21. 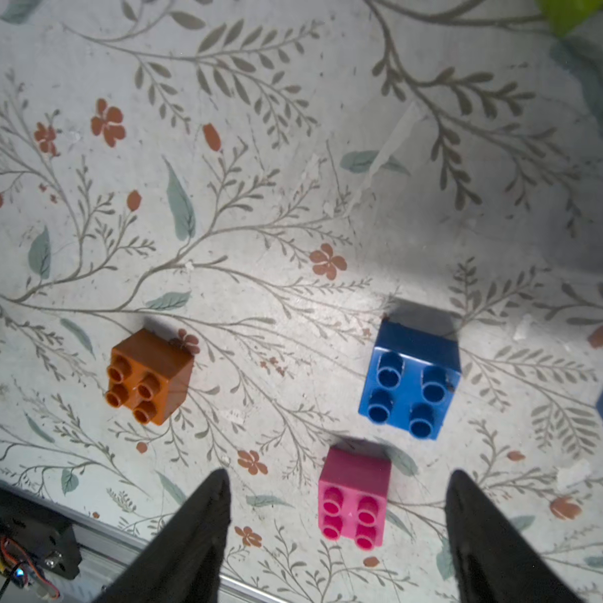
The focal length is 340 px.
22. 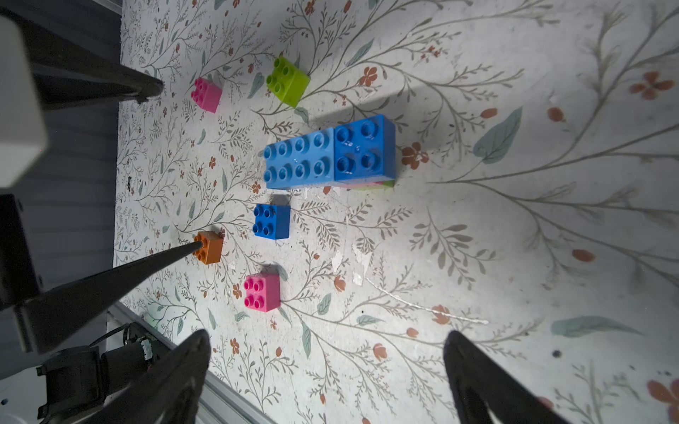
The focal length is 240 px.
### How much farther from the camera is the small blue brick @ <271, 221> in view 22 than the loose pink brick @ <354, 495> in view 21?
8.3 cm

